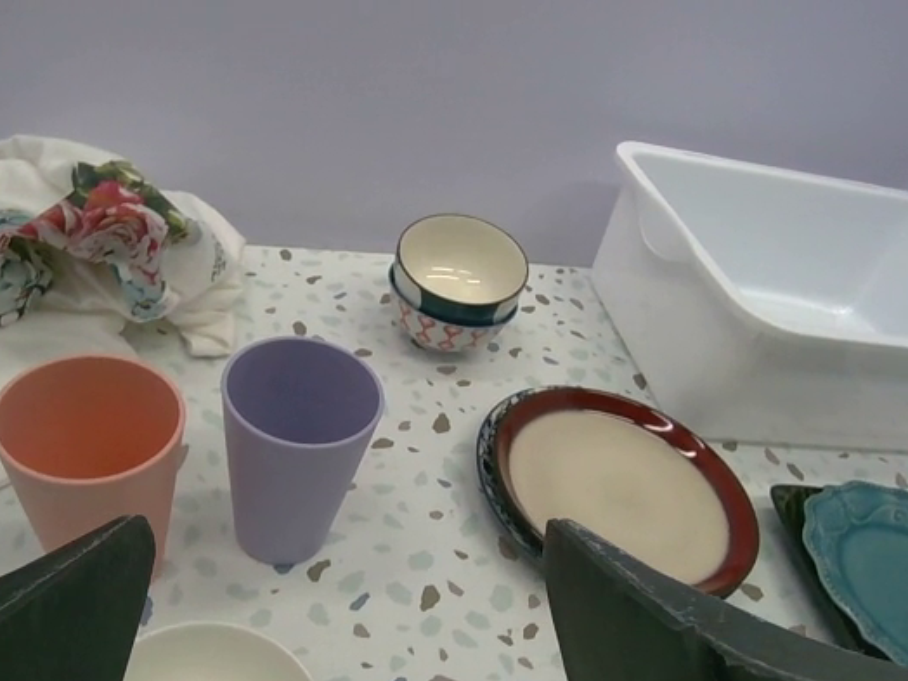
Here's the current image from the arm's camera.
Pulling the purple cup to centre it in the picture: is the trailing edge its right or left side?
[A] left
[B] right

A

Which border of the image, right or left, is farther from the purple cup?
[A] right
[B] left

A

